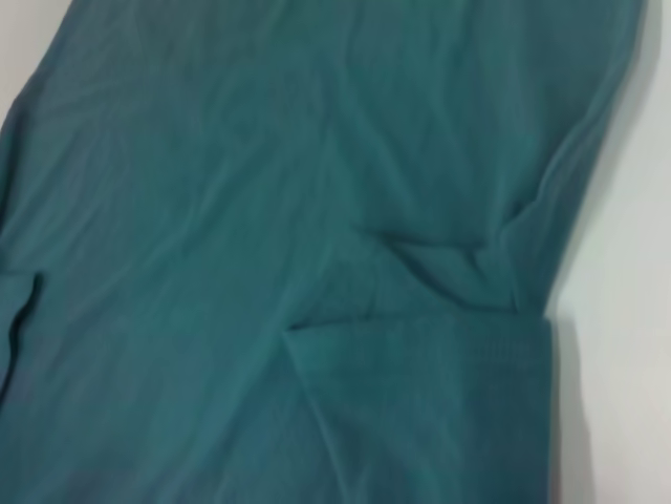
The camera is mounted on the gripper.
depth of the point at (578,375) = 229 millimeters
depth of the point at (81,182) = 470 millimeters
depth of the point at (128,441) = 325 millimeters
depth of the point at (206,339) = 330 millimeters
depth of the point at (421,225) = 291 millimeters
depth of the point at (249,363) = 306 millimeters
